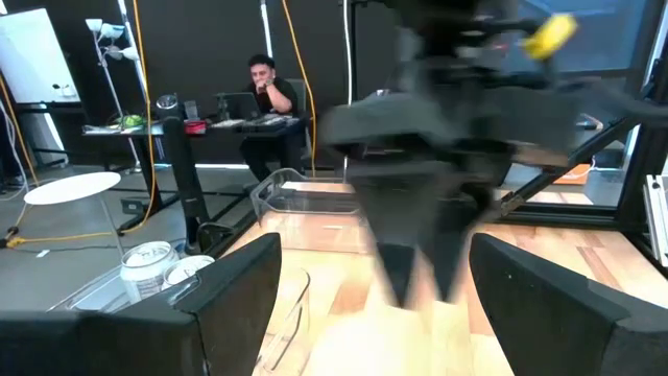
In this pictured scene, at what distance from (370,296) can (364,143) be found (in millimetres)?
389

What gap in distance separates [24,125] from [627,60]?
5981 millimetres

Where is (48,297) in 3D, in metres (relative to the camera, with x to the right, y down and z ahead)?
(-1.638, 0.598, 1.897)

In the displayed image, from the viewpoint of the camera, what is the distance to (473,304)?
470 mm

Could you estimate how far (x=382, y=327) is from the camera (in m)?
0.443

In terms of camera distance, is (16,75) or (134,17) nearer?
(134,17)

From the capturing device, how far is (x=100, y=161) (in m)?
3.858

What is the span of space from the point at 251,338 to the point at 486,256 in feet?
0.219

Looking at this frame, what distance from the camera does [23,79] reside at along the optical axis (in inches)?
144.21

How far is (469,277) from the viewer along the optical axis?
52.7 cm

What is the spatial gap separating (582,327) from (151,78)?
393.8 cm

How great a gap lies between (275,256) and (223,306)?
0.030 m

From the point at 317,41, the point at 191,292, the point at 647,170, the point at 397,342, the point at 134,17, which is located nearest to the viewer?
the point at 191,292

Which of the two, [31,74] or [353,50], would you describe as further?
[31,74]

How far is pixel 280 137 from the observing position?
8.149ft

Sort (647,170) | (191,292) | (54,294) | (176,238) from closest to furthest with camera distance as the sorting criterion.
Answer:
(191,292), (647,170), (54,294), (176,238)

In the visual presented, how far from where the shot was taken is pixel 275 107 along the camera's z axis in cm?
265.1

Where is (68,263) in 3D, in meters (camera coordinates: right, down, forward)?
(-1.774, 0.476, 2.206)

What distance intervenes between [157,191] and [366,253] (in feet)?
9.256

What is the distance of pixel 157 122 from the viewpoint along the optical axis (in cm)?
237.5

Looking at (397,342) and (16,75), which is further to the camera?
(16,75)

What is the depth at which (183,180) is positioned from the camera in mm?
2243

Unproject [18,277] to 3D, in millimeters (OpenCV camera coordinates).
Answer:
(-1997, 536, 2096)
